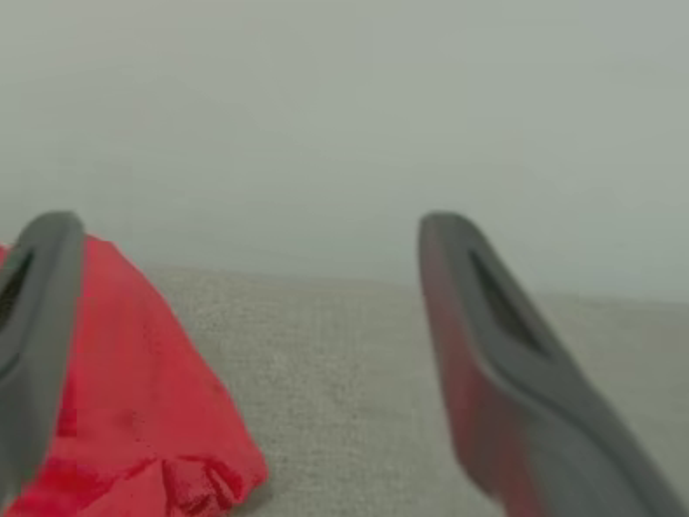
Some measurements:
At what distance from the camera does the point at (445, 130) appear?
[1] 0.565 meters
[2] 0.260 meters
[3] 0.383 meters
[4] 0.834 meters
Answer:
[1]
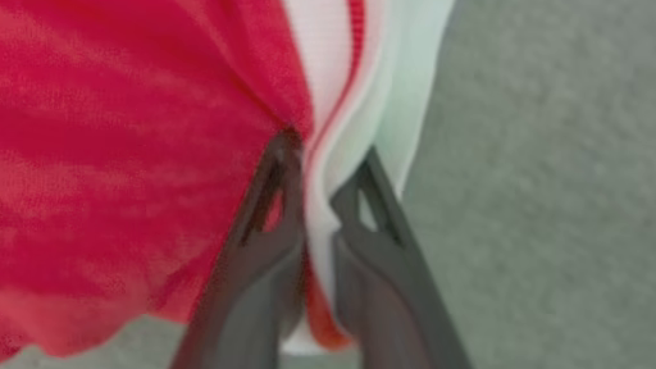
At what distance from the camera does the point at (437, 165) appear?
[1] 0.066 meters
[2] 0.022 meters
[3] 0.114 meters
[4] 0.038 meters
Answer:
[3]
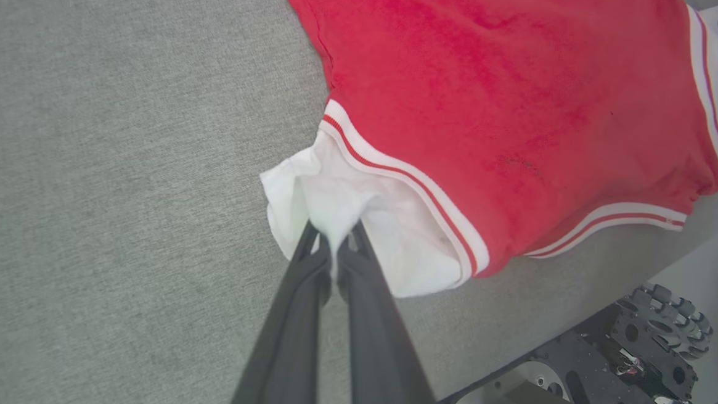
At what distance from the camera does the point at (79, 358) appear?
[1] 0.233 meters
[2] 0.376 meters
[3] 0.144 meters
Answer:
[3]
